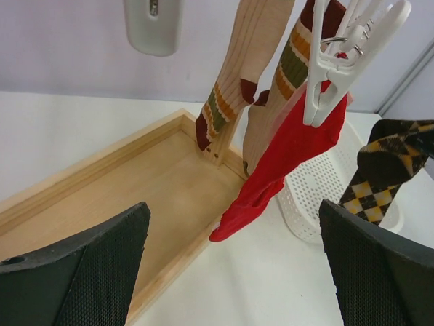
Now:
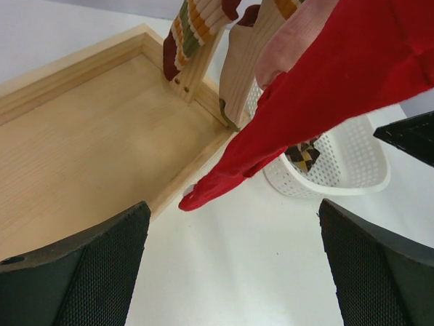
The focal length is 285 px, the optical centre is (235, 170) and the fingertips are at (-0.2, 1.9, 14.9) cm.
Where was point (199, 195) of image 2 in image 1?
[224, 225]
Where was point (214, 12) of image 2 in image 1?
[236, 98]
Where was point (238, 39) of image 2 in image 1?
[254, 116]
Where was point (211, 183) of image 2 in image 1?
[232, 214]
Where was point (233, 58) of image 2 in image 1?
[252, 130]
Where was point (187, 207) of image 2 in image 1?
[215, 237]
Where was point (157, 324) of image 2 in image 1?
out of view
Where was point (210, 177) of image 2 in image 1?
[230, 210]
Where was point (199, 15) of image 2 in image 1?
[225, 102]
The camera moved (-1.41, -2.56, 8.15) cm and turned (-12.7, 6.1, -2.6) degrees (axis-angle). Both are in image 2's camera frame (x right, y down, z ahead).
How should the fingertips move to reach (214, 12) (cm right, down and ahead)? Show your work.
Same point in image 1: (236, 98)
Lens distortion: small, but the point shifts too little to triangulate reliably
Estimated depth ≈ 31.1 cm
Right of the camera ≈ -2.3 cm
Down from the camera ≈ -17.5 cm
From the fingertips = (right, down, depth) - fingertips = (-2.3, -17.5, 31.1) - (-0.2, 1.9, 14.9) = (-2.1, -19.4, 16.2) cm
Between the fingers? no
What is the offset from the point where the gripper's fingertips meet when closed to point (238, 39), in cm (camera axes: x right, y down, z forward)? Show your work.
Same point in image 1: (254, 116)
Lens distortion: small
Without the rotation = (254, 116) rotated by (12.7, -6.1, 2.6) degrees = (228, 47)
Parallax in x = 228 - 238 = -10 px
Pixels from centre = 228 - 235 = -7 px
Depth = (focal length * move right - pixels from centre * move ahead) / parallax = (285 * (-1.41) - (-7) * 8.15) / (-10) = (-401.85 - (-57.05)) / (-10) = -344.8 / (-10) = 34.5 cm
Right of the camera ≈ 0.3 cm
Down from the camera ≈ -16.0 cm
From the fingertips = (right, down, depth) - fingertips = (0.3, -16.0, 34.5) - (-0.2, 1.9, 14.9) = (0.5, -17.9, 19.6) cm
Between the fingers? no
